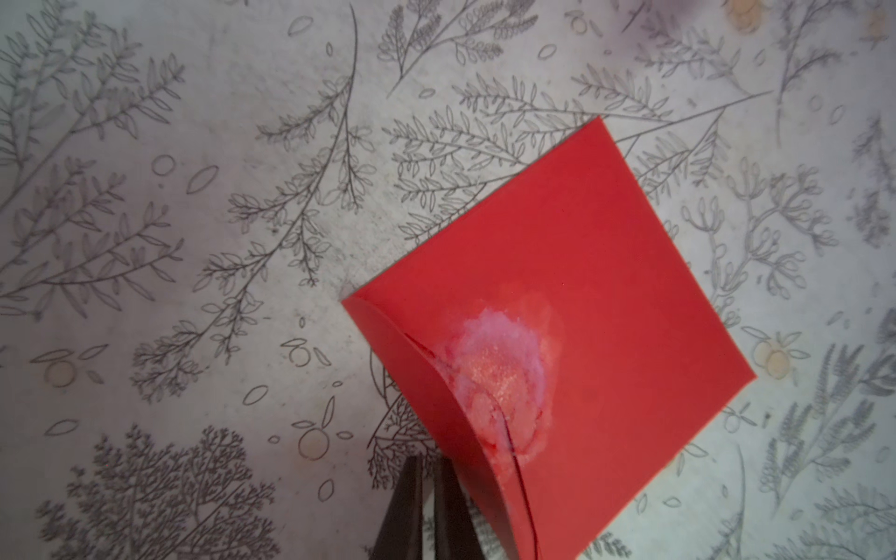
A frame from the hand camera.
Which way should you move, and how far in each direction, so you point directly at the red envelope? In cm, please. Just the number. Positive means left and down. -3.5, -2.9
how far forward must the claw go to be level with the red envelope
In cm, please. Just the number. 2.6
